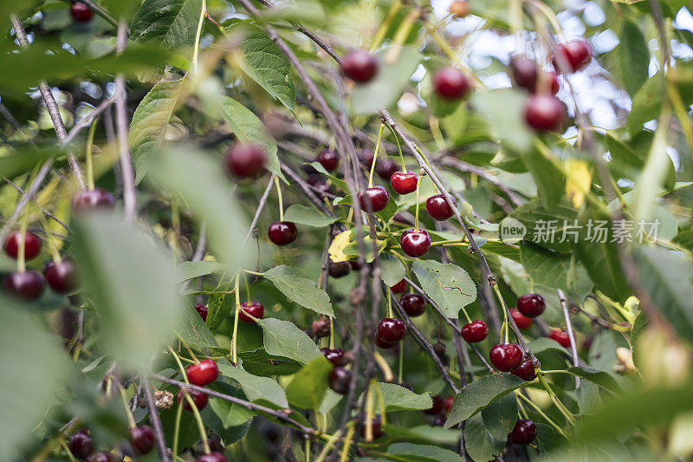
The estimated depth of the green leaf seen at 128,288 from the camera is 11.1 inches.
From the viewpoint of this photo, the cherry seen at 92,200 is 14.6 inches away.
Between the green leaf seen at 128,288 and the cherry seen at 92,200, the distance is 4.1 inches.
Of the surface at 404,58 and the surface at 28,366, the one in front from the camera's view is the surface at 28,366.
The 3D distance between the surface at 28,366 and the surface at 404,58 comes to 8.6 inches.
